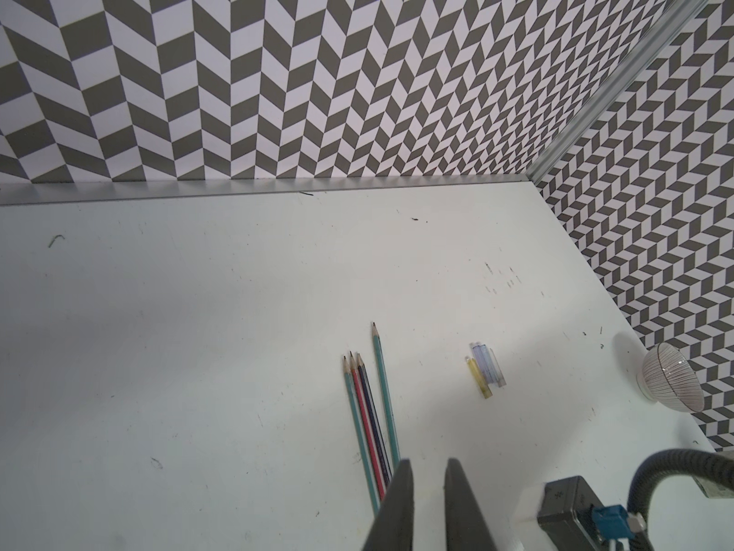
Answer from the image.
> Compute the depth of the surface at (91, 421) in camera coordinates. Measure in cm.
24.1 centimetres
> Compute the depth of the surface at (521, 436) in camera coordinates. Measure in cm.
34.2 centimetres
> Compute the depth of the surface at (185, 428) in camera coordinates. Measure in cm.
25.4 centimetres
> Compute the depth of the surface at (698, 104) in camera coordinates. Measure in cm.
46.5 centimetres
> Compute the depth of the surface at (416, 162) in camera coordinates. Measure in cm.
49.9 centimetres
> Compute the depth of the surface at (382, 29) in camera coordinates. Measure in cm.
31.2 centimetres
